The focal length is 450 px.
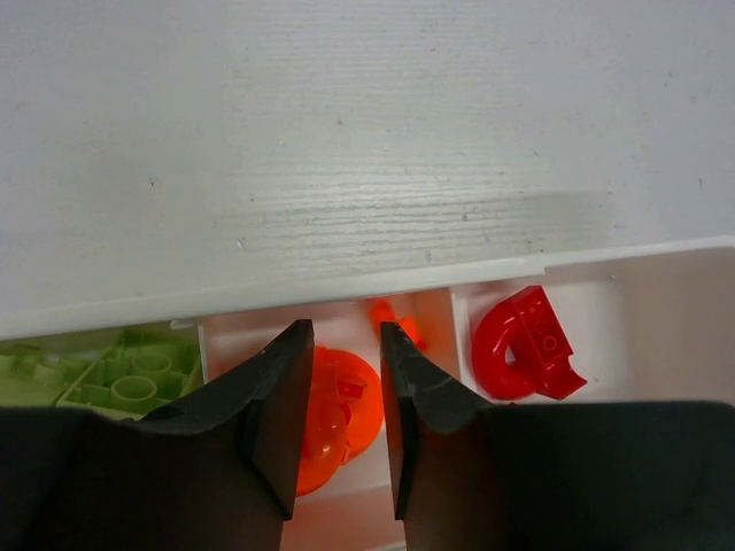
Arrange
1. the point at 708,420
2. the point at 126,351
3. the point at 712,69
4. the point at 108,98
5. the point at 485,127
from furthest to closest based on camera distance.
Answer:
the point at 712,69 → the point at 485,127 → the point at 108,98 → the point at 126,351 → the point at 708,420

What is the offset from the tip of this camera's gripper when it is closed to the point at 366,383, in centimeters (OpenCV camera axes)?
(0.5, 2.4, 2.7)

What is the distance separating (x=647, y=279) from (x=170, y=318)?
204mm

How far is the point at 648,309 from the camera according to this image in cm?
21.1

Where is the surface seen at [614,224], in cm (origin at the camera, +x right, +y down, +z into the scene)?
(12.4, -2.9, 22.6)

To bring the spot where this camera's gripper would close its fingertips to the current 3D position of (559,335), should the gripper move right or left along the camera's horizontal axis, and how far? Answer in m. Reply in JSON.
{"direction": "right", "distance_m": 0.087}

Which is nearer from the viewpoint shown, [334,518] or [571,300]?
[334,518]

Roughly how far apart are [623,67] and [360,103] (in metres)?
0.143

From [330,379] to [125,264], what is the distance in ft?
0.301

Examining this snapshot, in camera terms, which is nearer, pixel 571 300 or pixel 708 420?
pixel 708 420

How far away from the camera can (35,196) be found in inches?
6.62

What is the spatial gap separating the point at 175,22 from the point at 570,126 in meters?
0.186

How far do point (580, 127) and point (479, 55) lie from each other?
6.3 centimetres

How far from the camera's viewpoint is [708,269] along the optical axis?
0.179 m

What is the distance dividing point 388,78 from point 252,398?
0.544 ft

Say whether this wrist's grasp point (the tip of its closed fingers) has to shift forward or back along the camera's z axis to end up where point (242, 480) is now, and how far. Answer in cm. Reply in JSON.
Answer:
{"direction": "back", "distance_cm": 7.4}

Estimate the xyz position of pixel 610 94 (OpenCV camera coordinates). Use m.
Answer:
(0.123, -0.096, 0.228)

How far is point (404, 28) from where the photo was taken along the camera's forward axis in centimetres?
20.4

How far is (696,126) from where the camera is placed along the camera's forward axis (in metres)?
0.240

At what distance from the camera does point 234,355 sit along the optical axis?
17.8 cm

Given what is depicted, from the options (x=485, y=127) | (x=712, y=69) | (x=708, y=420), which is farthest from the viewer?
(x=712, y=69)

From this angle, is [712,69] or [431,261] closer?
[431,261]

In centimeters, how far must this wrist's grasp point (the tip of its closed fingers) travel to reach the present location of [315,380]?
2.7

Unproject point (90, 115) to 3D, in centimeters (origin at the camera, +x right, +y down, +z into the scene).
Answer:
(-10.9, -6.5, 17.3)

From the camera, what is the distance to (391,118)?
0.201 meters

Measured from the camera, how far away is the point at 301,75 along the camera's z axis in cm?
19.3

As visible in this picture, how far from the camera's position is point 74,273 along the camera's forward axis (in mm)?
170
